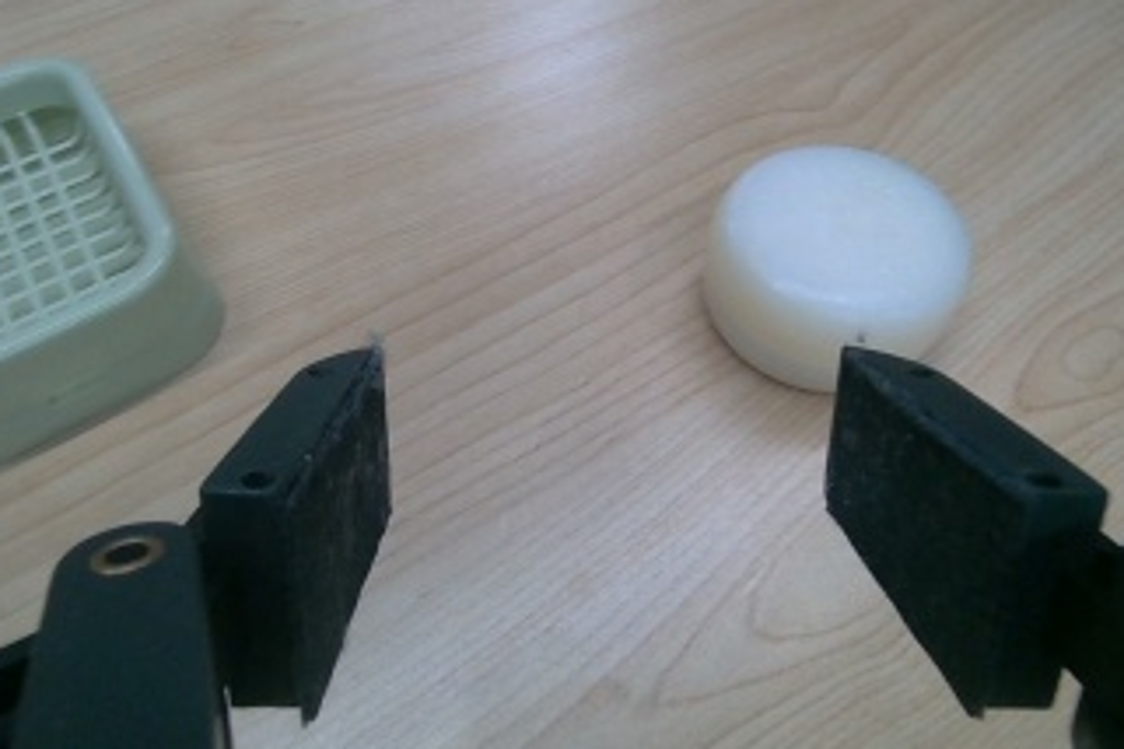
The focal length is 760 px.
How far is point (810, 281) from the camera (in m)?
0.186
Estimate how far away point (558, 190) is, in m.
0.254
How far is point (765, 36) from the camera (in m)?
0.297
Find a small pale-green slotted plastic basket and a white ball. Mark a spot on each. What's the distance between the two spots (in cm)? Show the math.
Small pale-green slotted plastic basket: at (19, 302), depth ≈ 21.0 cm
White ball: at (842, 246), depth ≈ 18.9 cm
Difference in the image plane ≈ 22.0 cm
Depth difference = 21.0 − 18.9 = 2.1 cm
Straight-line distance = √(difference in the image plane² + depth difference²) = √(22.0² + 2.1²) = 22.1 cm
